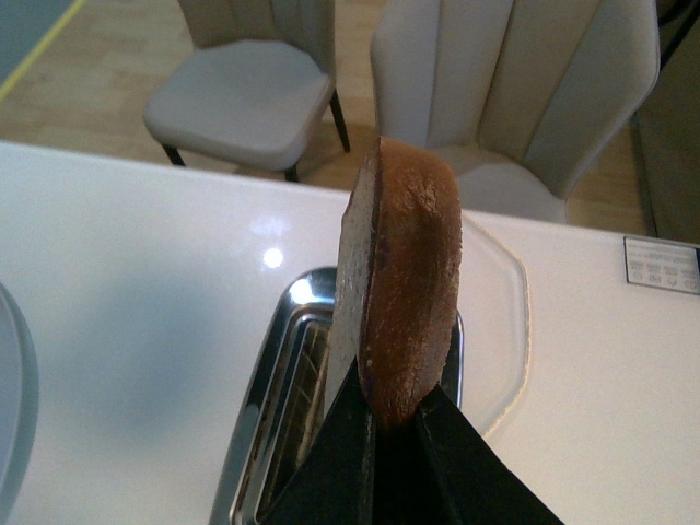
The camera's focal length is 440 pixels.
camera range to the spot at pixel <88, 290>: 22.9in
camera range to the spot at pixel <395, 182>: 3.2in
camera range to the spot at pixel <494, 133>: 38.9in
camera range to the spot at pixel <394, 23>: 30.5in
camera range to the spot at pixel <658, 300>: 21.4in
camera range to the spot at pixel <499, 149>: 39.9in
